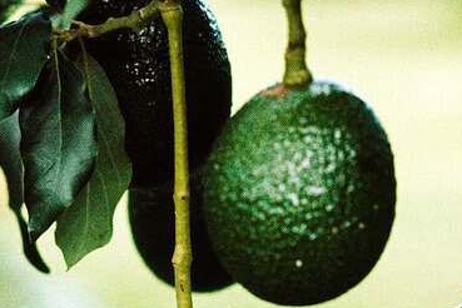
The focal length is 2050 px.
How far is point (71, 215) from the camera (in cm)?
84.5
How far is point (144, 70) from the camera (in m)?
0.871
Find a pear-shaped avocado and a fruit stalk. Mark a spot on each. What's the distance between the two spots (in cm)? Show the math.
Pear-shaped avocado: pixel (301, 192), depth: about 78.8 cm
Fruit stalk: pixel (294, 41), depth: about 79.6 cm
Offset across the image: about 5.8 cm
Depth offset = 79.6 - 78.8 = 0.8 cm
Straight-line distance = sqrt(offset across the image^2 + depth offset^2) = sqrt(5.8^2 + 0.8^2) = 5.9 cm
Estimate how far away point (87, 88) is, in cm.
84.7
